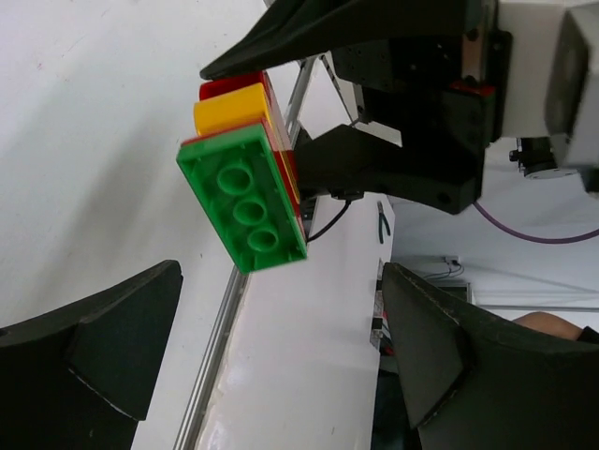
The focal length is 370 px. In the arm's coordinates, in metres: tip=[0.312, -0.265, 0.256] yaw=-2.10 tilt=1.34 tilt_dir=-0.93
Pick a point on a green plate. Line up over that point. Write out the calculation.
Green plate: at (245, 199)
Where the gripper would land: (7, 288)
Offset right in the picture ~ -0.017 m, after correcting for the viewing angle (in raw pixels, the point is right of the landing spot)
Offset up in the picture ~ 0.026 m
Picture right, in the arm's axes = (cos(yaw), sin(yaw)) = (cos(-2.10), sin(-2.10)) = (-0.505, -0.863)
Picture up, in the arm's axes = (-sin(yaw), cos(yaw)) = (0.863, -0.505)
Move = offset right * picture right + offset up * picture up = -0.017 * (-0.505, -0.863) + 0.026 * (0.863, -0.505) = (0.031, 0.002) m
Goal = tip + move = (0.312, -0.265) + (0.031, 0.002) = (0.343, -0.263) m
Length of the move = sqrt(0.031**2 + 0.002**2) = 0.031 m
Lined up to begin with (within 0.02 m)? 0.031 >= 0.02, so no
